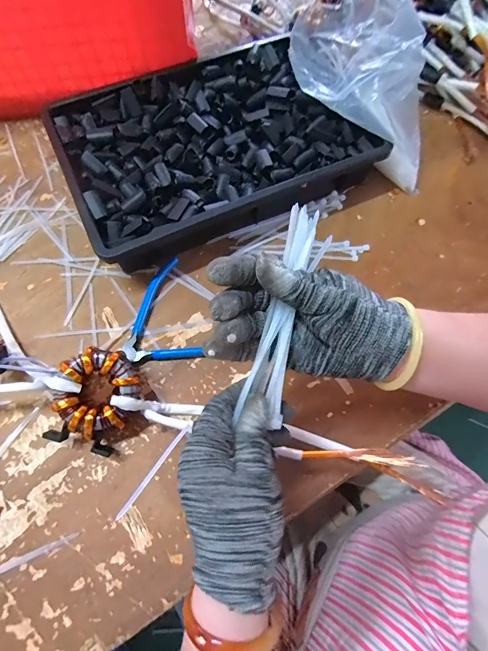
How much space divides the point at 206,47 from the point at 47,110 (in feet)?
1.00

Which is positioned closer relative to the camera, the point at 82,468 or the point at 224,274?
the point at 224,274

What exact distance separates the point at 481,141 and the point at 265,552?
0.59m

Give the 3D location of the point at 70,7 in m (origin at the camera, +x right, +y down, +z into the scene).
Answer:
(-0.196, -0.358, 0.402)

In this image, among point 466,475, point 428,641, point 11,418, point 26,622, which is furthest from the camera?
point 466,475

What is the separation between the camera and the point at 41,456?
0.35 meters

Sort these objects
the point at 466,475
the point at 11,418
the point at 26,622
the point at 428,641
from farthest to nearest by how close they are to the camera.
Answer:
the point at 466,475
the point at 11,418
the point at 26,622
the point at 428,641

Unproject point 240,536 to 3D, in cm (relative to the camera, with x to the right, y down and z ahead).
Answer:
(-0.2, 12.1, 20.5)

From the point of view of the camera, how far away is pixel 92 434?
0.33m

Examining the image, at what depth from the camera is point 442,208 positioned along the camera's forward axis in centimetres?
47.3

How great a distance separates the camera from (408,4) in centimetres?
34.9

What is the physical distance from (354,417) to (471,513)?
151 millimetres

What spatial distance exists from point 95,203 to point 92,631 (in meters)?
0.41

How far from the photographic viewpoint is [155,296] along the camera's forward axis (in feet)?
1.37

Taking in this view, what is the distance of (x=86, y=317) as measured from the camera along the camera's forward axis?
406 millimetres

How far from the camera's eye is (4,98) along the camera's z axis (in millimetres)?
480

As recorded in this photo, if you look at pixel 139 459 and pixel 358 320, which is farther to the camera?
pixel 139 459

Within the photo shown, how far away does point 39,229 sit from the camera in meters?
0.44

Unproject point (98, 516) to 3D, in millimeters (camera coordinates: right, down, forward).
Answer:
(-136, 179, 335)

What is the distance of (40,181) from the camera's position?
0.47m

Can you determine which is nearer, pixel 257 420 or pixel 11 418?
pixel 257 420

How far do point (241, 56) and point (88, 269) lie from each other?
34.6cm

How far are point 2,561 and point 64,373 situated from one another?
176mm
